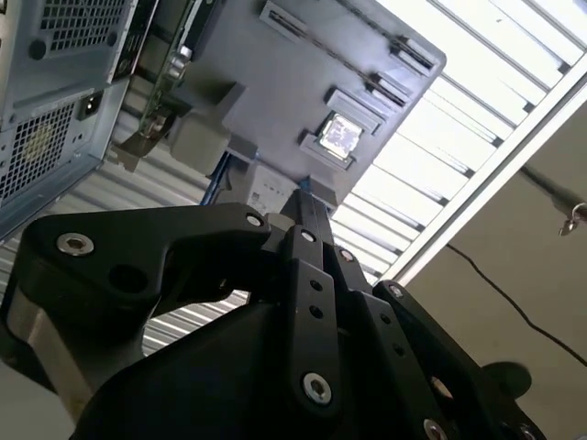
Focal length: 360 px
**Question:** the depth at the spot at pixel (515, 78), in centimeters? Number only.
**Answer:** 32.9

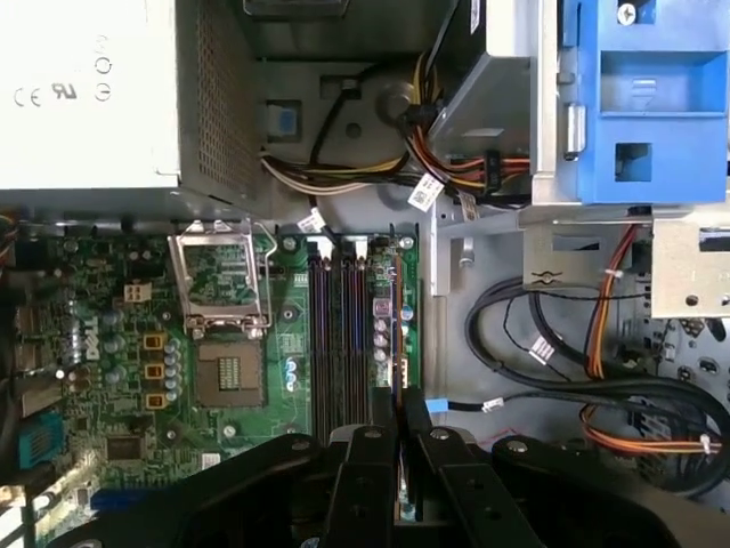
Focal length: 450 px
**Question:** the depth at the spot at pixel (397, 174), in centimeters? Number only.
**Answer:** 27.7

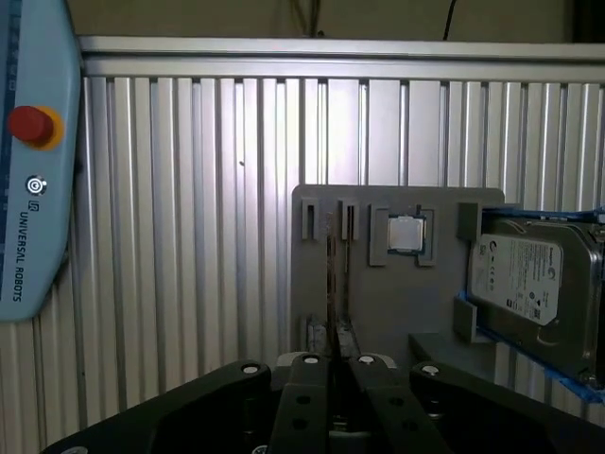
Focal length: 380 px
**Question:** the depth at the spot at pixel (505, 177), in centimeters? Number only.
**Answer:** 36.1

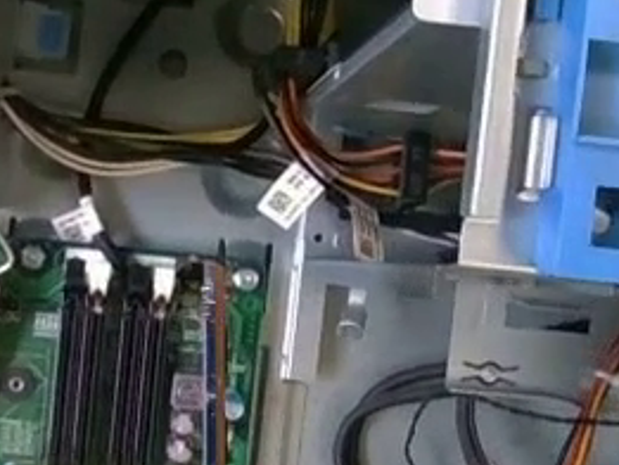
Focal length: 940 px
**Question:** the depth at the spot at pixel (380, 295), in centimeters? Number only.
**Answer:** 34.4

